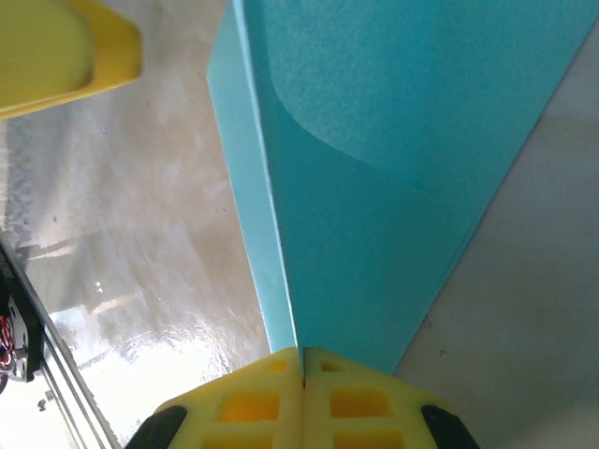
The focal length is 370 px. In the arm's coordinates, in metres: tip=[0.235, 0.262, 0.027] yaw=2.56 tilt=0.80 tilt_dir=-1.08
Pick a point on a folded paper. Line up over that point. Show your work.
Folded paper: at (374, 187)
Where the gripper would land: (332, 351)
Gap right in the image ≈ 0.011 m
Gap up in the image ≈ 0.045 m
Image right, in the arm's axes = (cos(yaw), sin(yaw)) = (cos(2.56), sin(2.56)) = (-0.836, 0.549)
Image up, in the arm's axes = (-sin(yaw), cos(yaw)) = (-0.549, -0.836)
Move = gap right × image right + gap up × image up = 0.011 × (-0.836, 0.549) + 0.045 × (-0.549, -0.836) = (-0.034, -0.032) m
Target = tip + move = (0.235, 0.262) + (-0.034, -0.032) = (0.201, 0.230) m
Distance to move = √((-0.034)² + (-0.032)²) = 0.047 m
Lined up already (within 0.02 m)? 0.047 ≥ 0.02, so no
